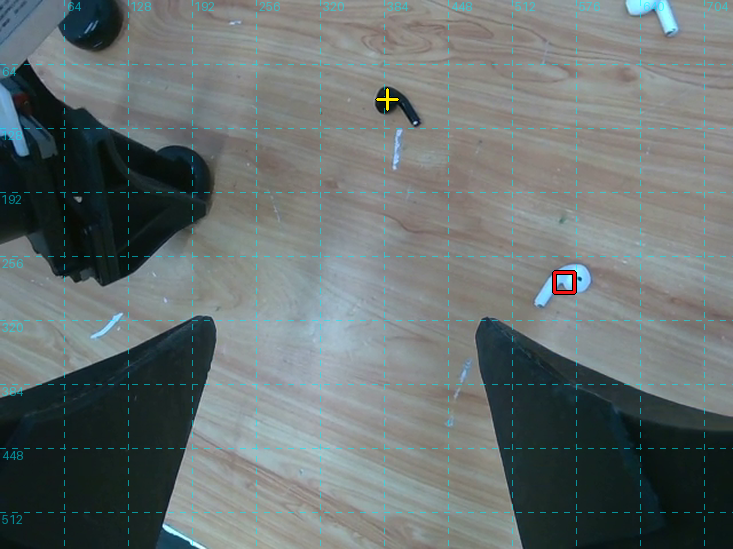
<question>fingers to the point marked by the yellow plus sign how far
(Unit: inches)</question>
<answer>7.1 inches.</answer>
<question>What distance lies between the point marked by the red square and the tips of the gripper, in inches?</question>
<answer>6.1 inches.</answer>
